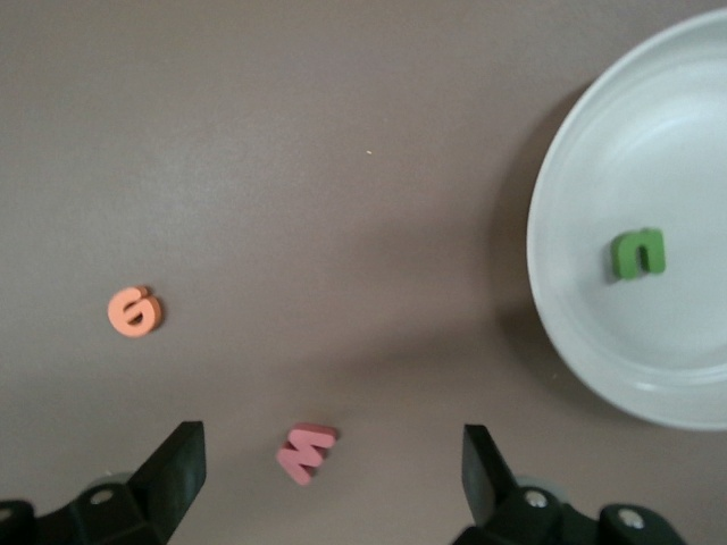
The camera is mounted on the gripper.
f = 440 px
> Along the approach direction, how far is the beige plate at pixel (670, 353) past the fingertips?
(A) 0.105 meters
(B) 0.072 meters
(B)
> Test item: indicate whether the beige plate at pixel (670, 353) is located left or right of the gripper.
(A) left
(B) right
(B)
